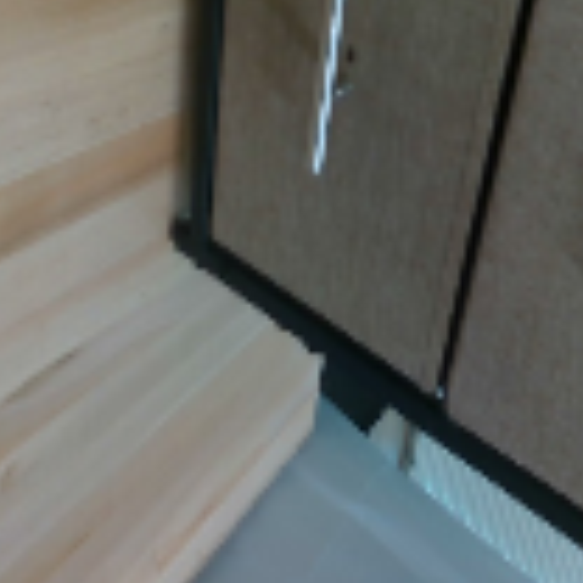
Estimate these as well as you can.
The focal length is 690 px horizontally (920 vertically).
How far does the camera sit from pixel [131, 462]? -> Approximately 23.7in.
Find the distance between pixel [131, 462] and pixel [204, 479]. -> Looks like 5.2in.
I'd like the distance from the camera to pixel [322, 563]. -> That's 32.5in.
